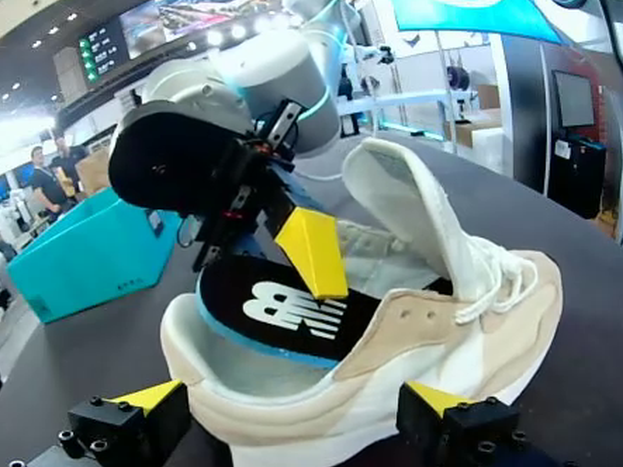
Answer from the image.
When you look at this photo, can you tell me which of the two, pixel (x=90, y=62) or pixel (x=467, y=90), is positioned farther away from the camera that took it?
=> Pixel (x=90, y=62)
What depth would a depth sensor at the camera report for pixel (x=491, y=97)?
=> 2.2 metres
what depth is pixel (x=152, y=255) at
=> 0.4 metres
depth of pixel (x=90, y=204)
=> 0.6 metres
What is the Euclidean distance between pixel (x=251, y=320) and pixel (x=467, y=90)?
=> 3.1 metres
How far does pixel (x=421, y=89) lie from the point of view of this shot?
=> 3.8 metres
